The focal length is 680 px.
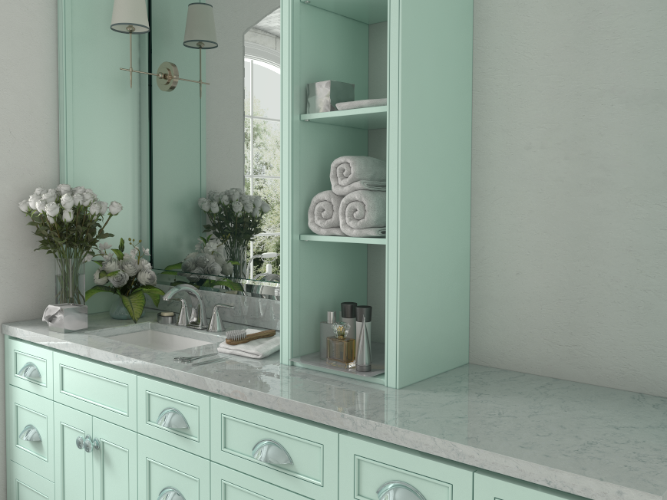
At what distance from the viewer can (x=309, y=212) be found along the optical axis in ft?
7.61

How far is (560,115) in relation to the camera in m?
2.15

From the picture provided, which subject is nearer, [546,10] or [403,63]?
[403,63]

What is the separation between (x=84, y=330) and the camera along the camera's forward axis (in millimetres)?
2967

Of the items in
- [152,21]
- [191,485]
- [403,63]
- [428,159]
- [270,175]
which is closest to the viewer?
[403,63]

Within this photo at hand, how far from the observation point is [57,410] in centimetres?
284

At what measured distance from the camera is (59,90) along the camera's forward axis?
10.7 feet

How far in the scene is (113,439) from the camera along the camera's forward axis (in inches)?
102

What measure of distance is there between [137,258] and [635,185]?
251 centimetres

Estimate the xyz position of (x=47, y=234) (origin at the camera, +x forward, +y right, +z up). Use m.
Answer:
(3.17, -1.33, 0.07)

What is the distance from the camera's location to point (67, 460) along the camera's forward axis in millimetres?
2817

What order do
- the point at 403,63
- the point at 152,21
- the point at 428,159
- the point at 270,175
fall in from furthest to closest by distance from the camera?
the point at 152,21 > the point at 270,175 > the point at 428,159 > the point at 403,63

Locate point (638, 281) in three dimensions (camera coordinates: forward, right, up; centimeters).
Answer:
(204, 91, -9)

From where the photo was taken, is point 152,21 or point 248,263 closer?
point 248,263

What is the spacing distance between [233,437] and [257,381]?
188 mm

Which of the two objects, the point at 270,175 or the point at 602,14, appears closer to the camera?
the point at 602,14

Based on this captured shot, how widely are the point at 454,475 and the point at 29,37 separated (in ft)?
9.01

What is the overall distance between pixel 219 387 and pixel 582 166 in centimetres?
133

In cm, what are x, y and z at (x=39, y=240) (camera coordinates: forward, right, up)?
(324, -141, 5)

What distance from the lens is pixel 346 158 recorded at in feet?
7.32

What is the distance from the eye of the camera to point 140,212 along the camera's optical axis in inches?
142

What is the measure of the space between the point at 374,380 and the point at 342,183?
2.12 ft

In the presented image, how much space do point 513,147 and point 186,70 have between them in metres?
1.78
